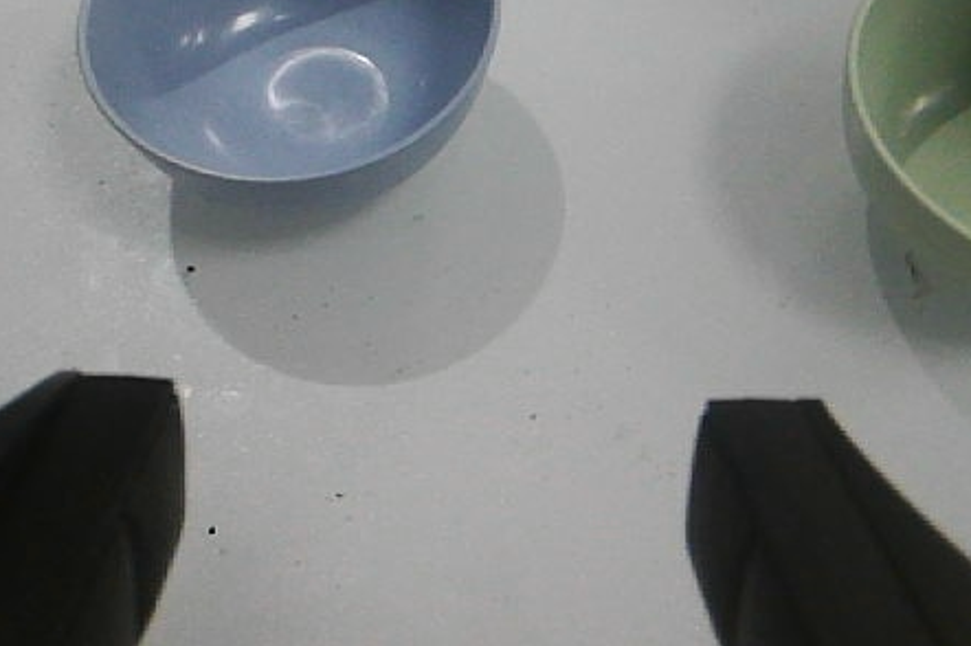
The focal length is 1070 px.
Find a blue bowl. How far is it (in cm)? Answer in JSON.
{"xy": [288, 25], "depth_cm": 40.8}
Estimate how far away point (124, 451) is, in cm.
9.7
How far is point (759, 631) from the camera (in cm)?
8.9
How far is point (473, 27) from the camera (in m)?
0.357
